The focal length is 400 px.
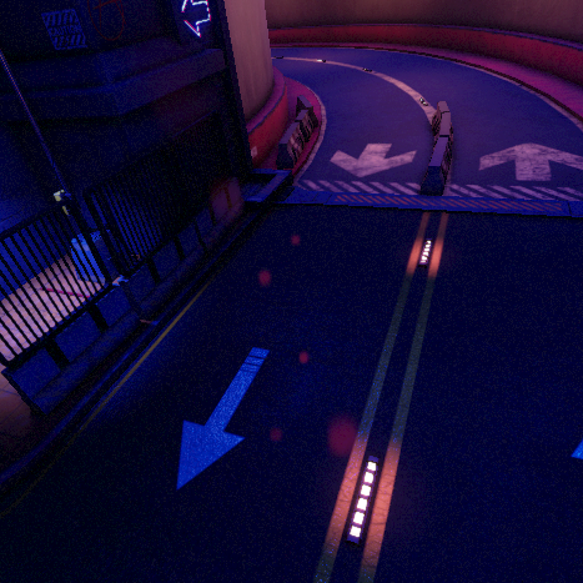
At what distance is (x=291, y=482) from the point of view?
5396 mm

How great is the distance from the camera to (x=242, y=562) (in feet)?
15.2

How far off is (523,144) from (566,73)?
8.78m

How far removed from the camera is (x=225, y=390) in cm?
691

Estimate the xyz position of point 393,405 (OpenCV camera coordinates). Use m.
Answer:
(1.63, 1.83, 6.25)

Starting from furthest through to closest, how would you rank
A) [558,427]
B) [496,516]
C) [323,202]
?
[323,202], [558,427], [496,516]

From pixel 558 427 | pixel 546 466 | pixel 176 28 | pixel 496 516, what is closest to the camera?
pixel 496 516

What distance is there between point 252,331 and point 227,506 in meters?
3.56

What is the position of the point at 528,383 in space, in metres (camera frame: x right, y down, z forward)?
(3.77, 1.49, 6.29)

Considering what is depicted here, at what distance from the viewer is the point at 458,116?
17.7 meters

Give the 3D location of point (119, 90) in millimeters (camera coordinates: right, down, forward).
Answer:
(-3351, -3860, 8070)

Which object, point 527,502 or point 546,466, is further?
point 546,466

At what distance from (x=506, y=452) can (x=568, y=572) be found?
1481mm

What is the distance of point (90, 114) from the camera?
8.37 meters

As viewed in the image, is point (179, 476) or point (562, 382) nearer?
point (179, 476)

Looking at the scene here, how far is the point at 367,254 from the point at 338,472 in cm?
576

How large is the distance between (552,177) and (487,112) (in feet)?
23.2

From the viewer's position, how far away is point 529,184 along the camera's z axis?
11889 mm

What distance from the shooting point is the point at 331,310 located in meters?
8.34

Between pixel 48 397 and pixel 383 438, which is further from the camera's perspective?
pixel 48 397

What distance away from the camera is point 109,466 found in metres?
5.93

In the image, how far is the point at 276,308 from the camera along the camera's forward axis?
28.2ft

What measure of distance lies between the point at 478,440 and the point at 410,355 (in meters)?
1.86
